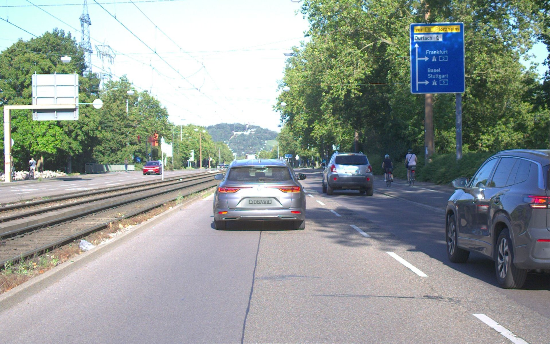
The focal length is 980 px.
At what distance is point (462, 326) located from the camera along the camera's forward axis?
8966 mm

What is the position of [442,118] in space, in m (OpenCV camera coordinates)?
(10.19, -2.99, 59.18)

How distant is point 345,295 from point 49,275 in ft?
13.4

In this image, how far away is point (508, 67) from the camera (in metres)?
57.8

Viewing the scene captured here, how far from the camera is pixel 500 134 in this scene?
60644 millimetres

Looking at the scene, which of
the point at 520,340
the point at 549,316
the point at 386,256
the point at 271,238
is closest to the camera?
the point at 520,340

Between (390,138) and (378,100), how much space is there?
3.92 metres

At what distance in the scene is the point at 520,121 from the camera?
60.2 meters

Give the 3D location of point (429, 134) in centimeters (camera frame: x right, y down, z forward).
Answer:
(1056, -226, 6629)

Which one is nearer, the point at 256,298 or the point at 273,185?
the point at 256,298

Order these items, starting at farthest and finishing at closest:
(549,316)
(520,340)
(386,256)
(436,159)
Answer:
(436,159) > (386,256) > (549,316) > (520,340)

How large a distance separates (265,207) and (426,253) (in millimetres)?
3818

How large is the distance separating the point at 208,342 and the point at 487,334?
8.03 ft

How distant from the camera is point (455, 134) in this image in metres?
64.3

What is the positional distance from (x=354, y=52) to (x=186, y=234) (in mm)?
41848

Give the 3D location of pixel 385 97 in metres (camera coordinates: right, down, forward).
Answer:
(7.96, -5.00, 69.40)

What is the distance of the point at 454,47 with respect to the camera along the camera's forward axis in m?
47.7

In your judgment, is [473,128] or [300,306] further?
[473,128]

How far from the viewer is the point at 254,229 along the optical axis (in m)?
19.7

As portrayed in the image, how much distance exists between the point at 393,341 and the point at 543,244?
287cm

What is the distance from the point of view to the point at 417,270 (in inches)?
520

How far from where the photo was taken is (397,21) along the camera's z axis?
63811 mm

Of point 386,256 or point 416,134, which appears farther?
point 416,134
